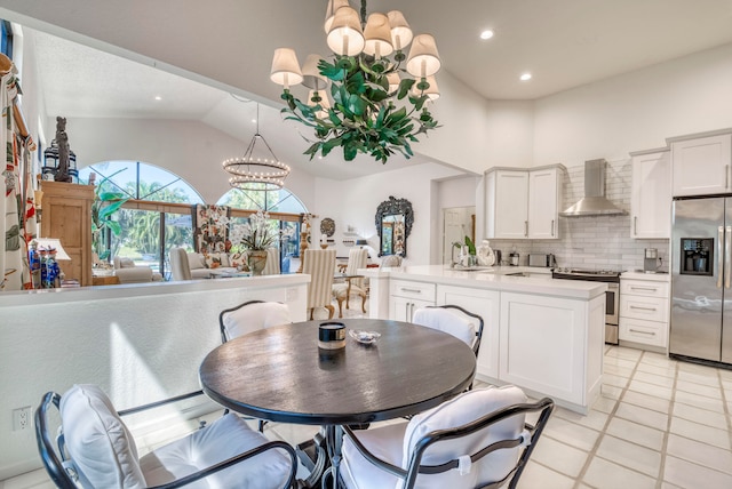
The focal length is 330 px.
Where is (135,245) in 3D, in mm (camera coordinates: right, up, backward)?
(-5482, -14, -7871)

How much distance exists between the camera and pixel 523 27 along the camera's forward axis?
3.60m

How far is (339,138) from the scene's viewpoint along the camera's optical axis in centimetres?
166

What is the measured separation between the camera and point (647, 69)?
440 cm

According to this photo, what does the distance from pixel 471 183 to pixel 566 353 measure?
474 cm

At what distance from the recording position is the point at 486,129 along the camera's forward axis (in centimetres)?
528

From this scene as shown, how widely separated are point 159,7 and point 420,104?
1.84 m

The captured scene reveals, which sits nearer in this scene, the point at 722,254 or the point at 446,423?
the point at 446,423

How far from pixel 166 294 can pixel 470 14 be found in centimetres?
381

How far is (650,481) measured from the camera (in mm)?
1729

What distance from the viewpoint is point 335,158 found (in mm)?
8188

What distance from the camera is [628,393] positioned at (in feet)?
9.10

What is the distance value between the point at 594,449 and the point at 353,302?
202 inches

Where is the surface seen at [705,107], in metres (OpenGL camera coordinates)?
(4.11, 1.66, -4.01)

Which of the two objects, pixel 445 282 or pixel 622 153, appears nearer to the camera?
pixel 445 282

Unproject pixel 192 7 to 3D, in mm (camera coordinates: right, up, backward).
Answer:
(-1184, 1622, -2262)

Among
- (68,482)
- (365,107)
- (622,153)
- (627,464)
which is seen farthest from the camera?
(622,153)

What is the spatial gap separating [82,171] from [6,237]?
660 centimetres

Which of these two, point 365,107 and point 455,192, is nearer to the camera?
point 365,107

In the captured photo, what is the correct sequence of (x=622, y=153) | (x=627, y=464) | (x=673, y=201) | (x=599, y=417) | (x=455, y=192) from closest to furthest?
(x=627, y=464), (x=599, y=417), (x=673, y=201), (x=622, y=153), (x=455, y=192)

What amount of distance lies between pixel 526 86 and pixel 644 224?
98.4 inches

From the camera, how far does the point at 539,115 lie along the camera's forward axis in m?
5.39

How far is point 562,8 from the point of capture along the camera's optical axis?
10.8 ft
